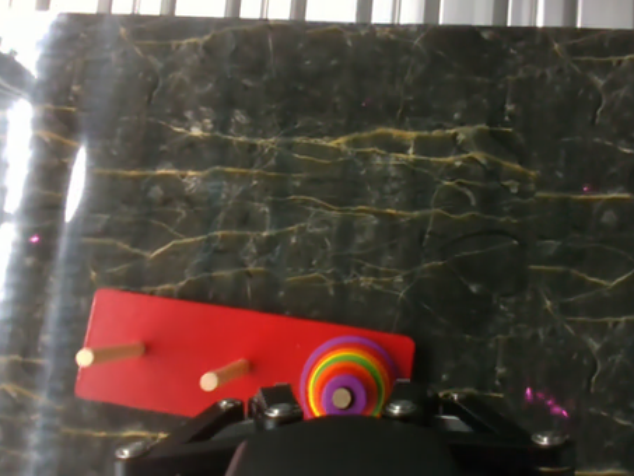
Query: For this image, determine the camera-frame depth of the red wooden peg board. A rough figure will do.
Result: About 0.35 m
